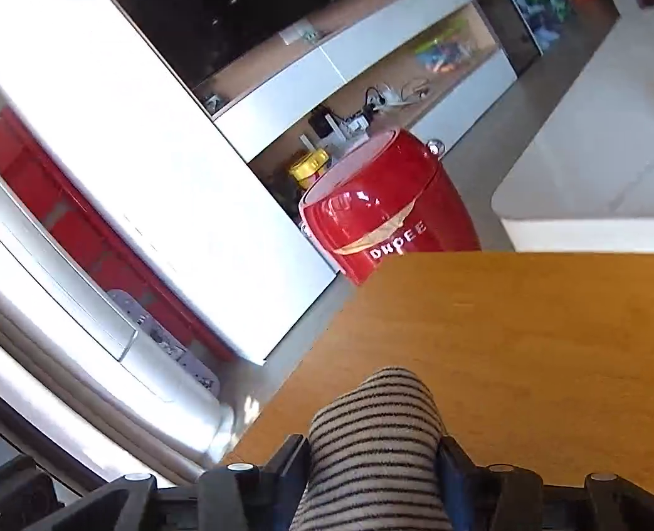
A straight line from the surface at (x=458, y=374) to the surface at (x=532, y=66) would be 2.83 m long.
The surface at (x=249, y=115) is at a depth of 1.65 m.
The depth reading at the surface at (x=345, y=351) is 0.43 m.
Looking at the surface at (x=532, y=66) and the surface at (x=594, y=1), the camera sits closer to the surface at (x=532, y=66).
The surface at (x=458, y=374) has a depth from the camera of 0.31 m.
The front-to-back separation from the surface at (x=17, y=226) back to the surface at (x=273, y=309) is 0.60 m.
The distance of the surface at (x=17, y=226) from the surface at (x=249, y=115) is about 0.89 m.
